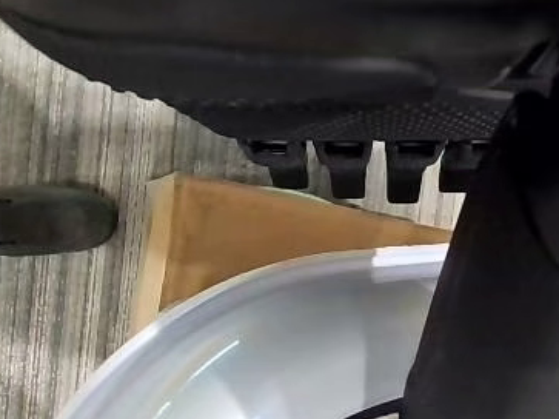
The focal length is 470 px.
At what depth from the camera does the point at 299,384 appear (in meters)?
0.146

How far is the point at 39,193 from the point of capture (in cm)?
51.2

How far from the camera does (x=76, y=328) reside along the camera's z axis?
1.733ft

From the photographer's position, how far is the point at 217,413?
14.2 cm

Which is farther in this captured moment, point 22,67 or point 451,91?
point 22,67

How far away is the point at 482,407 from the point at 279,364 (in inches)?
3.17

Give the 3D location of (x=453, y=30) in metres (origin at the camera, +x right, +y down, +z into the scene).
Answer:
(0.019, -0.020, 0.050)

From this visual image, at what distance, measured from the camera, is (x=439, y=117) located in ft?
0.278

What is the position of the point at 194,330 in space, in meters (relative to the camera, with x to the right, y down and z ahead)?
(-0.023, 0.034, 0.137)

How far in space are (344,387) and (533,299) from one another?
0.321 feet

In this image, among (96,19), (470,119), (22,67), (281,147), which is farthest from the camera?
(22,67)

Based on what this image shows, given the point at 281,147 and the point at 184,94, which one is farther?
the point at 281,147

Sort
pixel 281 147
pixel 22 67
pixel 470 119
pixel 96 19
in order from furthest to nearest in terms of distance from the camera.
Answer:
pixel 22 67 > pixel 281 147 > pixel 470 119 > pixel 96 19

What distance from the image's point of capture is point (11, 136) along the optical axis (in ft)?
1.679

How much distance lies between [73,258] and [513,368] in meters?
0.516

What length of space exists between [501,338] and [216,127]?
69 mm

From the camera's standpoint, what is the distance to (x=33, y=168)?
516mm

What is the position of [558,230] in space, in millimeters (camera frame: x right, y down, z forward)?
(38, 3, 58)

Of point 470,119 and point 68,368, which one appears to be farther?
point 68,368

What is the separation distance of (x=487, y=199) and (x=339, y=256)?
78mm

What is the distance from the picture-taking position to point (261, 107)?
90 mm

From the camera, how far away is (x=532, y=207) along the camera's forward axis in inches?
2.41

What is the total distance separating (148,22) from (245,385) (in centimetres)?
11.1
